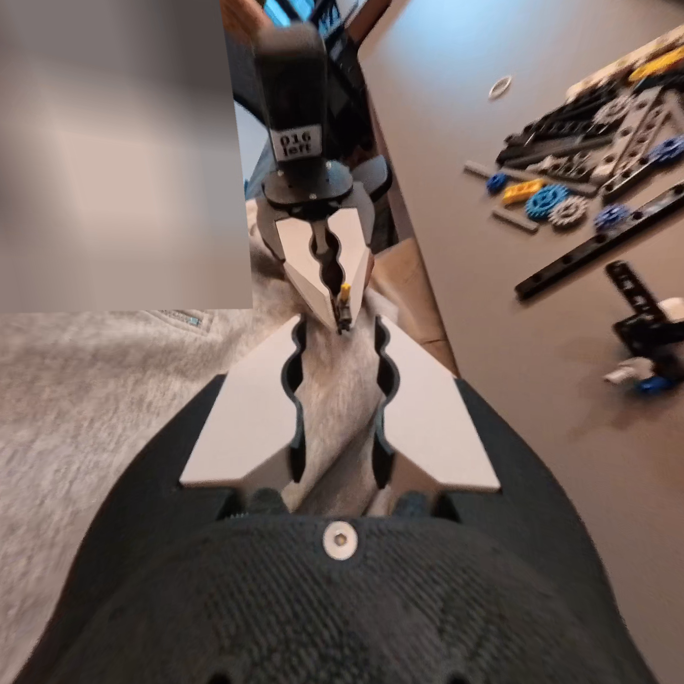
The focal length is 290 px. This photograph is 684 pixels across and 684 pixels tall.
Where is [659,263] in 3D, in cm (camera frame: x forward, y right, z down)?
(13.5, 15.0, -3.7)

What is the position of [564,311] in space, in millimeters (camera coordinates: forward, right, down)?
(156, 121, -16)

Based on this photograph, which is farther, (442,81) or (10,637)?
(442,81)

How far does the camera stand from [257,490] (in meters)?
0.07

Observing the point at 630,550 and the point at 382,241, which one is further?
the point at 382,241

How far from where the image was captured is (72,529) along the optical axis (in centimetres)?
11.2

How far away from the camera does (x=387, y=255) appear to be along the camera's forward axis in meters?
0.36

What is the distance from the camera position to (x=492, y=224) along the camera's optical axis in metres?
0.21

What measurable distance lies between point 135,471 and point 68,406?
0.10 metres

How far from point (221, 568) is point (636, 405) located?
0.546 ft

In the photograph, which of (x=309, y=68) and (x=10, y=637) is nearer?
(x=10, y=637)

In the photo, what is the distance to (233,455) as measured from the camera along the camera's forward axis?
68mm

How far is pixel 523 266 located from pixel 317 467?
6.99 inches

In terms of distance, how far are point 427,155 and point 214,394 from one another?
1.027 ft

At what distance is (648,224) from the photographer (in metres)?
0.14

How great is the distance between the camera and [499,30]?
0.906 feet

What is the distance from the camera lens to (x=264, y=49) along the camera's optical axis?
0.532 ft

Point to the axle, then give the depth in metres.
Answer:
(345, 296), 0.174 metres
